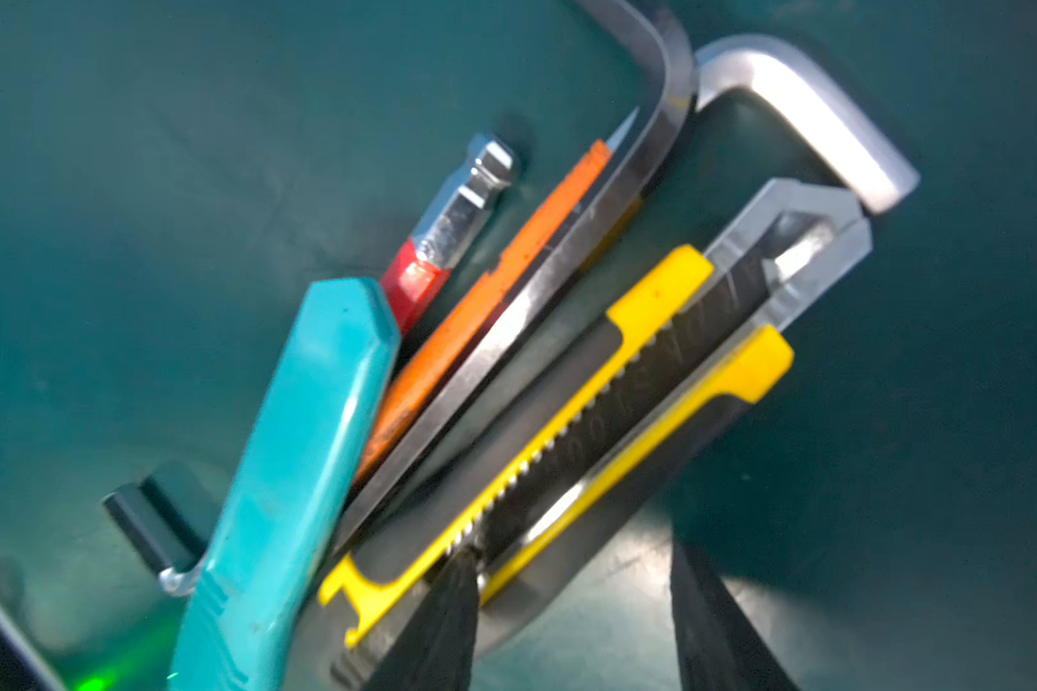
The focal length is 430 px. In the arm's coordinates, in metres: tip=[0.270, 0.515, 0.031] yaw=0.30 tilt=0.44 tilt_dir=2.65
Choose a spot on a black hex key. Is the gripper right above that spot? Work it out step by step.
Black hex key: pixel (667, 59)
Where the gripper would land: (559, 582)
Error right in the picture ≈ 0.020 m
Error up in the picture ≈ 0.098 m
Picture right, in the arm's axes = (cos(yaw), sin(yaw)) = (cos(0.30), sin(0.30)) = (0.955, 0.296)
Picture up, in the arm's axes = (-sin(yaw), cos(yaw)) = (-0.296, 0.955)
Move = error right × picture right + error up × picture up = 0.020 × (0.955, 0.296) + 0.098 × (-0.296, 0.955) = (-0.010, 0.100) m
Target = tip + move = (0.270, 0.515) + (-0.010, 0.100) = (0.260, 0.615) m
Distance to move = √((-0.010)² + 0.100²) = 0.100 m
Lined up (within 0.02 m)? 0.100 ≥ 0.02, so no
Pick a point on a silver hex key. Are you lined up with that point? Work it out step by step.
Silver hex key: pixel (813, 117)
Where the gripper would land: (559, 582)
Error right in the picture ≈ 0.044 m
Error up in the picture ≈ 0.087 m
Picture right, in the arm's axes = (cos(yaw), sin(yaw)) = (cos(0.30), sin(0.30)) = (0.955, 0.296)
Picture up, in the arm's axes = (-sin(yaw), cos(yaw)) = (-0.296, 0.955)
Move = error right × picture right + error up × picture up = 0.044 × (0.955, 0.296) + 0.087 × (-0.296, 0.955) = (0.016, 0.096) m
Target = tip + move = (0.270, 0.515) + (0.016, 0.096) = (0.286, 0.611) m
Distance to move = √(0.016² + 0.096²) = 0.097 m
Lined up (within 0.02 m)? 0.097 ≥ 0.02, so no
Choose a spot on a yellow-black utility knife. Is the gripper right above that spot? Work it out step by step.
Yellow-black utility knife: pixel (613, 397)
Where the gripper would land: (559, 582)
Error right in the picture ≈ 0.013 m
Error up in the picture ≈ 0.042 m
Picture right, in the arm's axes = (cos(yaw), sin(yaw)) = (cos(0.30), sin(0.30)) = (0.955, 0.296)
Picture up, in the arm's axes = (-sin(yaw), cos(yaw)) = (-0.296, 0.955)
Move = error right × picture right + error up × picture up = 0.013 × (0.955, 0.296) + 0.042 × (-0.296, 0.955) = (0.000, 0.044) m
Target = tip + move = (0.270, 0.515) + (0.000, 0.044) = (0.270, 0.559) m
Distance to move = √(0.000² + 0.044²) = 0.044 m
Lined up (within 0.02 m)? 0.044 ≥ 0.02, so no
